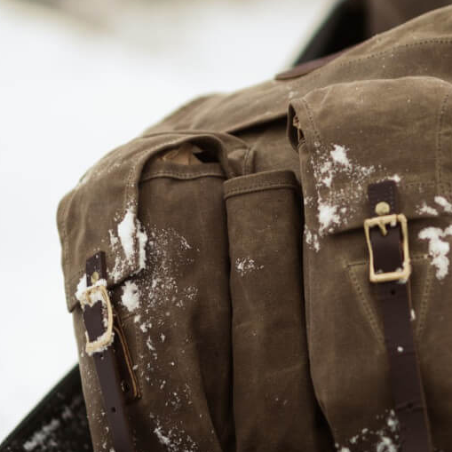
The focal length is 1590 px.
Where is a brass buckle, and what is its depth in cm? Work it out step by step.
Pixel: (107, 308)
Edges: (99, 281), (100, 352)
Apparent size = sqrt((100 - 99)^2 + (352 - 281)^2) = 71 px
Real size: about 5.0 cm
Depth = focal length * real size / apparent size = 1590 * 5.0 / 71 = 112.0 cm
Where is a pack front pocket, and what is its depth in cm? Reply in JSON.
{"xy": [437, 281], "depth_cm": 103.8}
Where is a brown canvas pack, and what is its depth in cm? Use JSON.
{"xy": [405, 310], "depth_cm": 103.1}
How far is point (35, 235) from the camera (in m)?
2.335
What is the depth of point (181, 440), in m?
1.090
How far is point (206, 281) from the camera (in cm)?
110.6
